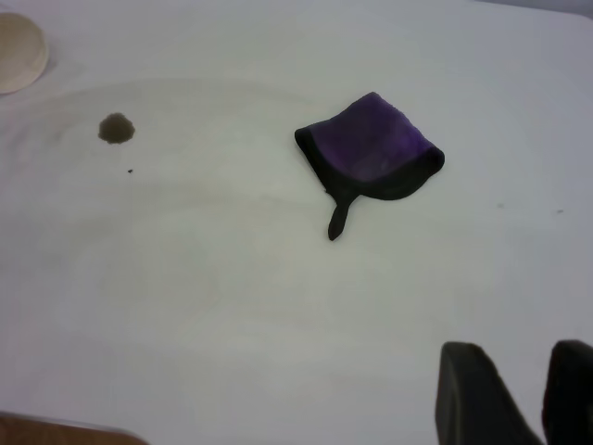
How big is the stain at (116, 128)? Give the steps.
True size ≈ 3.4 cm
Opposite edges: (106, 141), (126, 118)
Size in pixels = sqrt((126 - 106)^2 + (141 - 118)^2) = 30 px
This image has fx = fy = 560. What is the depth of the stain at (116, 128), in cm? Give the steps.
Distance = focal length * true size / size in pixels = 560 * 3.4 / 30 = 63.5 cm
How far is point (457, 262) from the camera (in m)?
0.53
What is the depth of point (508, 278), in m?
0.52
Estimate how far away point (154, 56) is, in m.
0.65
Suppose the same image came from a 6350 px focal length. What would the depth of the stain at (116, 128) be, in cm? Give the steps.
Distance = focal length * true size / size in pixels = 6350 * 3.4 / 30 = 719.7 cm
